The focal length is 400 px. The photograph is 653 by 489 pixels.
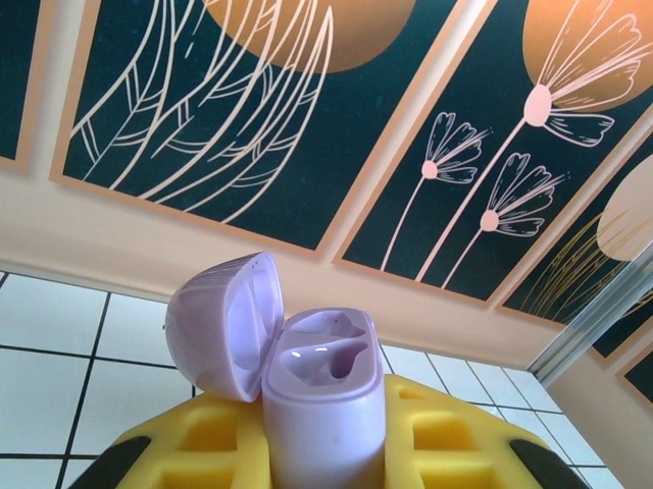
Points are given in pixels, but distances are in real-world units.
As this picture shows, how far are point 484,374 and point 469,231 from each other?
29.0 cm

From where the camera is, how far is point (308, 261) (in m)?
0.567

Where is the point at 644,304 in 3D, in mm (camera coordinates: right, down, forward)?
(605, 109, 755)

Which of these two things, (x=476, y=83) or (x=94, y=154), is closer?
(x=94, y=154)

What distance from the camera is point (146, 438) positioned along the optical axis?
2.53 inches

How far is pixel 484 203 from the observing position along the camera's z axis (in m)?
0.590

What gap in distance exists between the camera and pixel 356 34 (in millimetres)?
419

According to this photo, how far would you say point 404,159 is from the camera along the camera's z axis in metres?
0.515

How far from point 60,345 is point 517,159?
595mm

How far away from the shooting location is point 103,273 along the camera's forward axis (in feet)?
1.622

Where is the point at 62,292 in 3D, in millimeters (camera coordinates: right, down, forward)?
(-288, 51, 440)

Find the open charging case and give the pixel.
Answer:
(324,379)

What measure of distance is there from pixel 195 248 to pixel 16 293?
18.9 centimetres

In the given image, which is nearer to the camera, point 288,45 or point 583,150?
point 288,45

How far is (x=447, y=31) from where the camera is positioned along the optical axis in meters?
0.439

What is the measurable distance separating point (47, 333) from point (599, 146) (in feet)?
2.417

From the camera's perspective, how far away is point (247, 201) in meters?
0.493

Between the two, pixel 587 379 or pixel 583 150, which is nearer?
pixel 583 150
